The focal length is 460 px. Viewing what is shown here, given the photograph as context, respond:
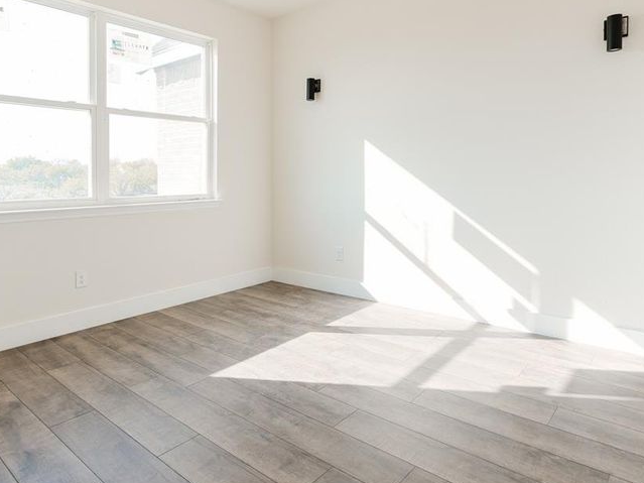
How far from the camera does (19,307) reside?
9.71 feet

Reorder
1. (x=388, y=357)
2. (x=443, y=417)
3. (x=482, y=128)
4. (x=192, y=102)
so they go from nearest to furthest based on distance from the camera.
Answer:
(x=443, y=417) → (x=388, y=357) → (x=482, y=128) → (x=192, y=102)

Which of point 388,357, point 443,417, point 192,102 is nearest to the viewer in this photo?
point 443,417

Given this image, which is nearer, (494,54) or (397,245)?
(494,54)

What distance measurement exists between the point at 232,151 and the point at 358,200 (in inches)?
51.7

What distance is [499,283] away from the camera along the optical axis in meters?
3.50

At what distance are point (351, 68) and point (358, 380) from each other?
279 centimetres

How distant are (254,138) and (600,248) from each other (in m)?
3.11

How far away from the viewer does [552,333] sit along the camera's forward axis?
3.31 m

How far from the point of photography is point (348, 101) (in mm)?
4150

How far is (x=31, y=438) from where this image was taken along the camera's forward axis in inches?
76.8

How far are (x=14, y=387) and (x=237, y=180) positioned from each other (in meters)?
2.62

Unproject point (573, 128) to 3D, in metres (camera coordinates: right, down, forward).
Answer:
(1.65, -0.75, 3.08)

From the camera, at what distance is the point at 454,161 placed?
3604mm

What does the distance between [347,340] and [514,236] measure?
1.43 m

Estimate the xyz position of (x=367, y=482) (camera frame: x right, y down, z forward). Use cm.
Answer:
(16, 89, 175)

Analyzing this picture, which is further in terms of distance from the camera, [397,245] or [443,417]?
[397,245]

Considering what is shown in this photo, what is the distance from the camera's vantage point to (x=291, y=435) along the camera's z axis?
204 cm

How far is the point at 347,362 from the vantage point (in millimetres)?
2827

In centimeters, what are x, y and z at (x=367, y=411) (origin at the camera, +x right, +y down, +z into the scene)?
(21, 81, 225)

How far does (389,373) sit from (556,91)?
2168 millimetres

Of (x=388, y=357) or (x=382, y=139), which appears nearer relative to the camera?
(x=388, y=357)

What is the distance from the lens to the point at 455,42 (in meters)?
3.50
